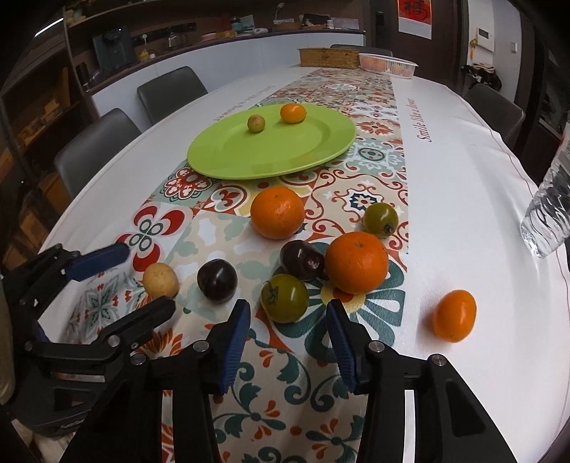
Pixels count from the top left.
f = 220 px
For the green plate seen at 224,151 and the green tomato seen at 284,295, which is farther from the camera?
(A) the green plate
(B) the green tomato
(A) the green plate

Check whether the width of the green tomato seen at 284,295 is under 1 centimeter.
(A) Yes
(B) No
(B) No

depth of the small orange seen at 357,258
(A) 3.7 centimeters
(B) 11.8 centimeters
(C) 6.6 centimeters
(B) 11.8 centimeters

